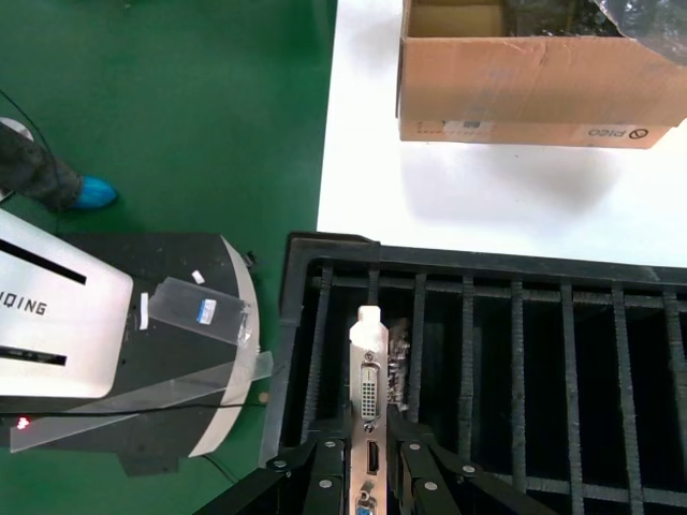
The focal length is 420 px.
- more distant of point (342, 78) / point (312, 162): point (312, 162)
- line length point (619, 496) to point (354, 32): 0.623m
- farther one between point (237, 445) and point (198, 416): point (237, 445)
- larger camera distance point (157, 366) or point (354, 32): point (157, 366)
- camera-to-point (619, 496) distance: 0.293m
